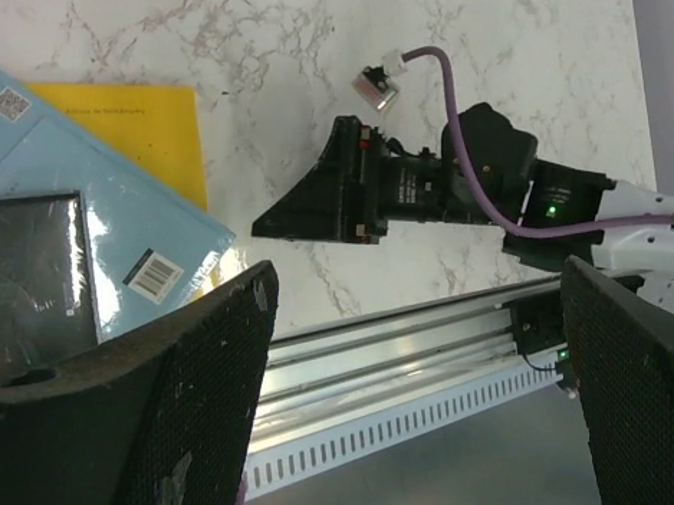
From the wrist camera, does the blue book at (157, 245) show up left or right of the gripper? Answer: left
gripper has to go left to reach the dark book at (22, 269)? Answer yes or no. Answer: yes
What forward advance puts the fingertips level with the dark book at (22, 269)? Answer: 12.9 centimetres
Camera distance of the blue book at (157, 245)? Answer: 44.3 centimetres
